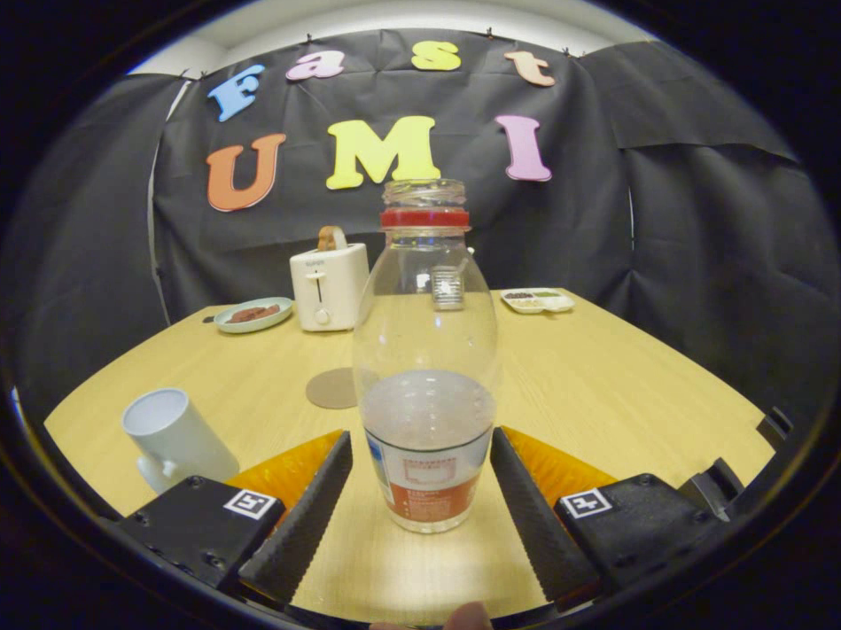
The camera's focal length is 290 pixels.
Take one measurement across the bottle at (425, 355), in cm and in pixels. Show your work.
Actual size ≈ 5.7 cm
Opposite edges: (353, 358), (496, 354)
Size in the image = √((496 - 353)² + (358 - 354)²) = 143 px
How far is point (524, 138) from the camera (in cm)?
69.6
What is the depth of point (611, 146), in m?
0.673
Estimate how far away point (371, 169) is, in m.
0.752
